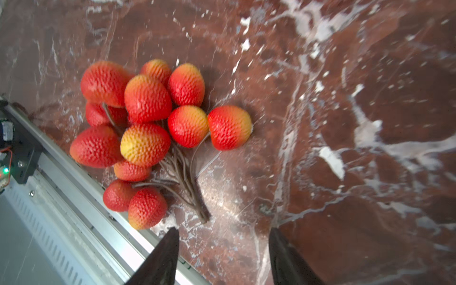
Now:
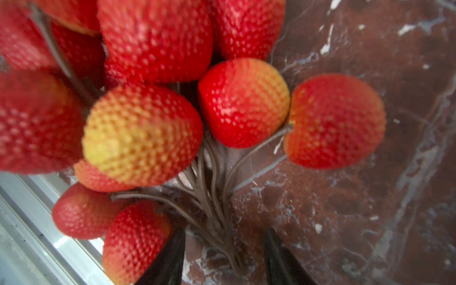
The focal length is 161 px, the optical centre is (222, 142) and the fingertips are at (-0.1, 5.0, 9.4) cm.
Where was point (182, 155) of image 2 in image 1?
[157, 148]
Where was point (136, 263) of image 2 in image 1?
[144, 212]
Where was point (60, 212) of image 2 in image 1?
[107, 194]
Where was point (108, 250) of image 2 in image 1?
[130, 207]
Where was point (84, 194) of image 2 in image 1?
[119, 182]
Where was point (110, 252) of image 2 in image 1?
[131, 208]
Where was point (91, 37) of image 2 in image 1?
[122, 108]
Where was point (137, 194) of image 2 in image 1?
[145, 183]
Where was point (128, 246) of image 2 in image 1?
[140, 203]
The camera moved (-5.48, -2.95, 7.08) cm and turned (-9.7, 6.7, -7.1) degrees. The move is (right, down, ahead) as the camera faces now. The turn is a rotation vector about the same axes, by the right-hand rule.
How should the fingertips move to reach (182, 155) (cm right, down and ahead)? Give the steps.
Match in image 1: (157, 148)
Lens distortion: small
Corrected for the turn = (157, 148) rotated by (9.7, -6.7, 7.1) degrees = (134, 110)
Disparity in x = 134 - 182 = -48 px
Pixels from centre = 134 - 222 = -88 px
Depth = (focal length * move right - pixels from centre * move ahead) / disparity = (161 * (-5.48) - (-88) * 7.08) / (-48) = (-882.28 - (-623.04)) / (-48) = -259.24 / (-48) = 5.4 cm
Right of the camera = (x - centre x) * depth / focal length = (182 - 222) * 5.4 / 161 = -1.3 cm
Down from the camera = (y - centre y) * depth / focal length = (155 - 142) * 5.4 / 161 = 0.4 cm
From the fingertips = (right, down, depth) - fingertips = (-1.3, 0.4, 5.4) - (-0.1, 5.0, 9.4) = (-1.2, -4.6, -4.0) cm
Between the fingers? no
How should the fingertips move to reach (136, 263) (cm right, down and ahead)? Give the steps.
Match in image 1: (144, 212)
Lens distortion: small
Corrected for the turn = (144, 212) rotated by (9.7, -6.7, 7.1) degrees = (118, 174)
Disparity in y = 174 - 263 = -89 px
Pixels from centre = 174 - 142 = 32 px
Depth = (focal length * move down - pixels from centre * move ahead) / disparity = (161 * (-2.95) - 32 * 7.08) / (-89) = (-474.95 - 226.56) / (-89) = -701.51 / (-89) = 7.9 cm
Right of the camera ≈ -4.2 cm
Down from the camera ≈ 5.5 cm
From the fingertips = (right, down, depth) - fingertips = (-4.2, 5.5, 7.9) - (-0.1, 5.0, 9.4) = (-4.1, 0.5, -1.5) cm
Between the fingers? maybe
